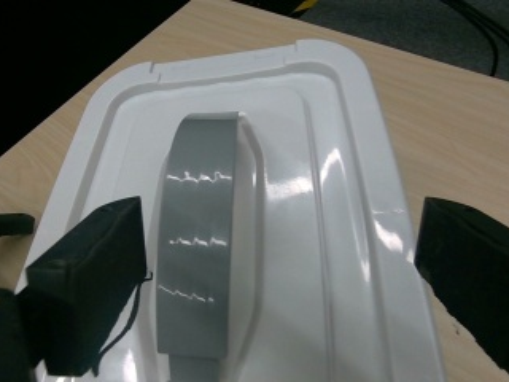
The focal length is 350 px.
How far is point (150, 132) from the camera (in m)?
0.20
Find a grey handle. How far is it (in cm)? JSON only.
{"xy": [202, 237], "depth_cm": 11.8}
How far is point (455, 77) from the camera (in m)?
0.35
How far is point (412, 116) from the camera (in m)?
0.33
